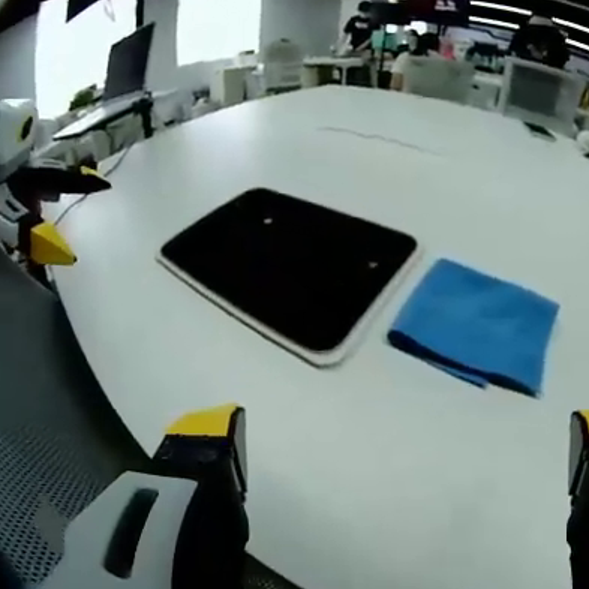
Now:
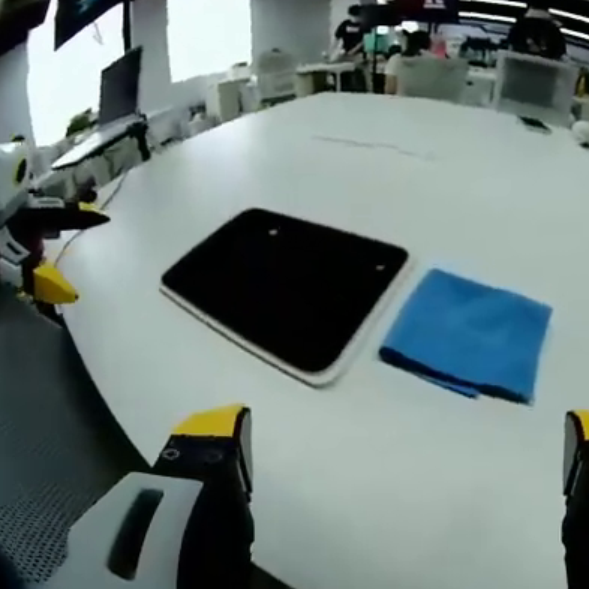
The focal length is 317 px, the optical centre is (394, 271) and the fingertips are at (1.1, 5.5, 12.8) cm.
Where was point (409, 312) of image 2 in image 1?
[418, 299]
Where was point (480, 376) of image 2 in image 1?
[489, 365]
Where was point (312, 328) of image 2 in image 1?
[317, 309]
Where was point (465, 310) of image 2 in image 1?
[475, 301]
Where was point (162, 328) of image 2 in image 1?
[159, 300]
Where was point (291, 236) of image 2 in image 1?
[297, 217]
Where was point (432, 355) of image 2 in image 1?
[441, 342]
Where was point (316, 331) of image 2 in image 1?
[322, 312]
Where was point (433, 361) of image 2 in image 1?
[442, 348]
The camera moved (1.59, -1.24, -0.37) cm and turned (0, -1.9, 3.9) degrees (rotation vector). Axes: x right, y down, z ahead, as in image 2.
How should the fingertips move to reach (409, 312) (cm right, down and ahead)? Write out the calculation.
Same point in image 1: (418, 299)
Lens distortion: small
With the camera's turn undone = (418, 299) rotated by (0, 1.9, -3.9) degrees = (430, 297)
Disparity in x = 430 - 409 = 21 px
Pixels from centre = 430 - 394 = 36 px
Depth = (focal length * move right - pixels from centre * move ahead) / disparity = (317 * 1.59 - 36 * (-0.37)) / 21 = (504.03 - (-13.32)) / 21 = 517.35 / 21 = 24.6 cm
Right of the camera = (x - centre x) * depth / focal length = (409 - 394) * 24.6 / 317 = 1.2 cm
Down from the camera = (y - centre y) * depth / focal length = (312 - 271) * 24.6 / 317 = 3.2 cm
Offset = (right, down, depth) - fingertips = (1.2, 3.2, 24.6) - (1.1, 5.5, 12.8) = (0.1, -2.3, 11.8) cm
Is that point where the fingertips would close? no
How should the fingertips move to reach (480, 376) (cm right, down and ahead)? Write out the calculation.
Same point in image 1: (489, 365)
Lens distortion: small
With the camera's turn undone = (489, 365) rotated by (0, 1.9, -3.9) degrees = (507, 359)
Disparity in x = 507 - 480 = 27 px
Pixels from centre = 507 - 394 = 113 px
Depth = (focal length * move right - pixels from centre * move ahead) / disparity = (317 * 1.59 - 113 * (-0.37)) / 27 = (504.03 - (-41.81)) / 27 = 545.84 / 27 = 20.2 cm
Right of the camera ≈ 5.8 cm
Down from the camera ≈ 7.2 cm
Offset = (right, down, depth) - fingertips = (5.8, 7.2, 20.2) - (1.1, 5.5, 12.8) = (4.7, 1.7, 7.4) cm
Is that point where the fingertips would close? no
